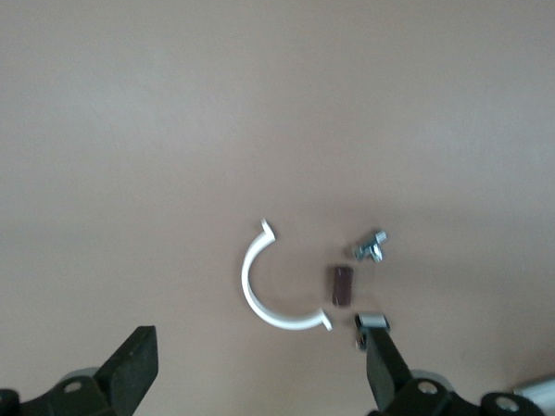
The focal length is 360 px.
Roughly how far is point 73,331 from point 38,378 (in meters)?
0.107

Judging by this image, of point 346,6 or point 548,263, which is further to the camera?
point 548,263

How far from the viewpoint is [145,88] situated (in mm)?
533

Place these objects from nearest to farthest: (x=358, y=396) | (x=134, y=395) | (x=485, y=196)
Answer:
(x=134, y=395), (x=485, y=196), (x=358, y=396)

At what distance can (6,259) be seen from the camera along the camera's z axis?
570 millimetres

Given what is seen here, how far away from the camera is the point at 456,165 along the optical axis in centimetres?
55.5

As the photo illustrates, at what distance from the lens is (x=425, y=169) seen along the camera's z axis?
555 mm

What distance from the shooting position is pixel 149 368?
0.479 ft

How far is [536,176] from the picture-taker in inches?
21.99

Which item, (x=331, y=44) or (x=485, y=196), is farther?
(x=485, y=196)

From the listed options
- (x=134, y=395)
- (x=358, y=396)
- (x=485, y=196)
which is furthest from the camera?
(x=358, y=396)

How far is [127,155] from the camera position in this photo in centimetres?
54.7

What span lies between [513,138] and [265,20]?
41.9 cm

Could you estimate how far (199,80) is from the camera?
531mm

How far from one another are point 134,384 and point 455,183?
0.552m

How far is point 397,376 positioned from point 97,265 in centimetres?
56.4

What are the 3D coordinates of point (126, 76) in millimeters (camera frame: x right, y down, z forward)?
(-221, -193, 529)

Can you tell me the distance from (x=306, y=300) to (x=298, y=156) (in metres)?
0.234

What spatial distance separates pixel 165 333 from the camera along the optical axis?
1.941ft

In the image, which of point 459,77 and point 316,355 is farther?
point 316,355

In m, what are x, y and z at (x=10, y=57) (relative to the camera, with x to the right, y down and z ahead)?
(-0.384, -0.216, 0.524)

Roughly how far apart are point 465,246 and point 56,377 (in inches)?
28.09

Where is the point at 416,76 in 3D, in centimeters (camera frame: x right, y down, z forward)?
(20.8, -19.7, 53.4)
